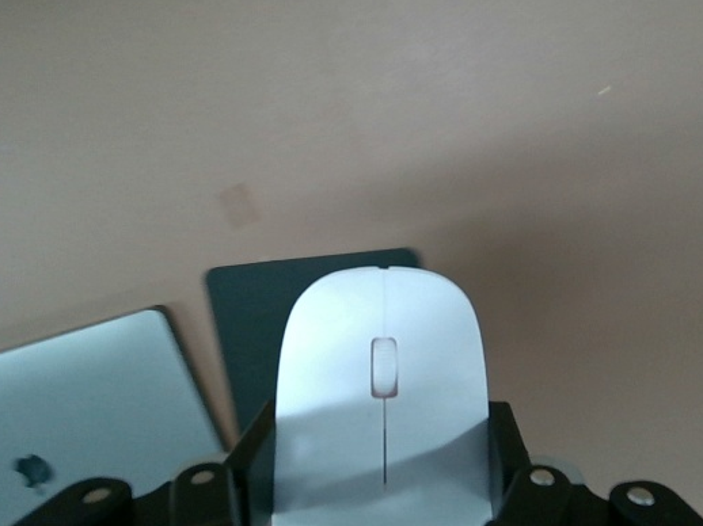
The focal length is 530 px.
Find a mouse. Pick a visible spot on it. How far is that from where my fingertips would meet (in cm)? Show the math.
Where the fingertips would meet: pixel (386, 426), depth ~ 16.4 cm
Mouse: pixel (380, 460), depth ~ 13.4 cm
Forward = object depth - fingertip depth = 13.4 - 16.4 = -3.0 cm
Right of the fingertips ~ 0.0 cm
Down from the fingertips ~ -0.3 cm
Distance = sqrt(forward**2 + right**2 + down**2) = sqrt((-3.0)**2 + 0.0**2 + (-0.3)**2) = 3.0 cm
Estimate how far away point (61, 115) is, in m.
0.37
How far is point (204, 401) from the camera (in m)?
0.40
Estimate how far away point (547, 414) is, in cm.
39.6
